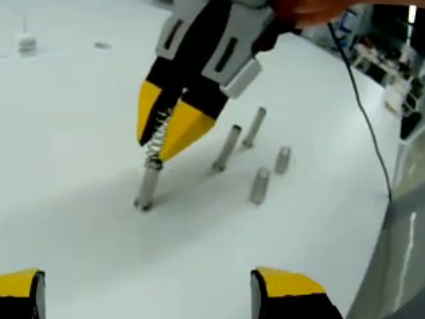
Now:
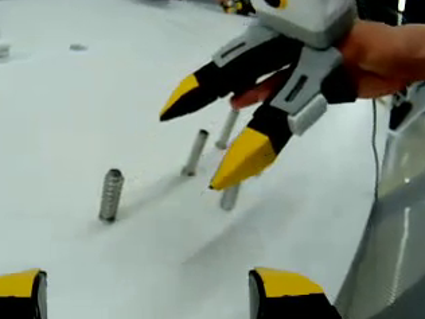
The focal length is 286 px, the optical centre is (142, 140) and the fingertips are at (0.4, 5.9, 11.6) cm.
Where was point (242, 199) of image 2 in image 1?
[265, 197]
